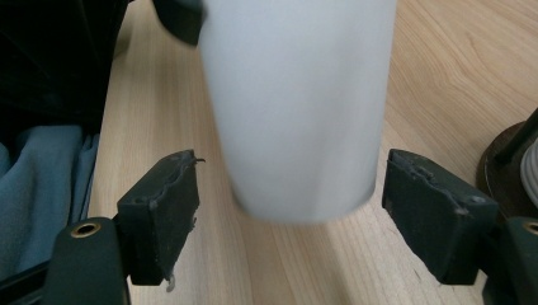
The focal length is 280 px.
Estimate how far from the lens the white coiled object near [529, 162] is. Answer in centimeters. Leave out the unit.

15.1

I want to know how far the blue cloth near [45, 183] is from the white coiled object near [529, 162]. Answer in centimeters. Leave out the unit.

31.0

